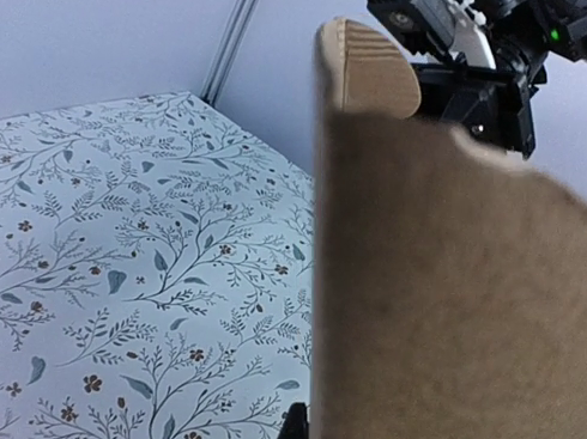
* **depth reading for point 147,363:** 34 centimeters
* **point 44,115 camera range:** 55 centimeters
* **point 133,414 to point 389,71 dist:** 31 centimeters
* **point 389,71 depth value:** 15 centimeters
